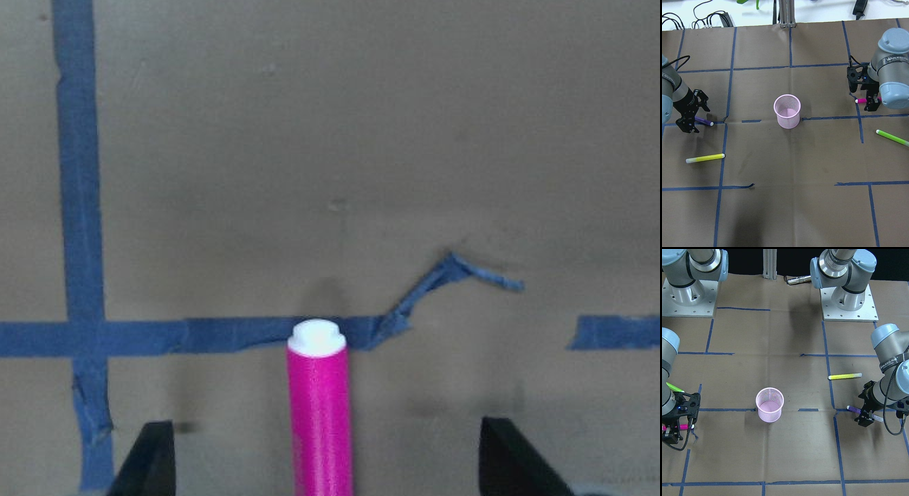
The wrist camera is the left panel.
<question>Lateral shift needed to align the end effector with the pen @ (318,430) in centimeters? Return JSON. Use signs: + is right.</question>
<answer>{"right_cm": -0.3}</answer>
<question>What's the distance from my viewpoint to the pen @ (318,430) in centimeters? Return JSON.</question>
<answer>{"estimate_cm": 14.2}</answer>
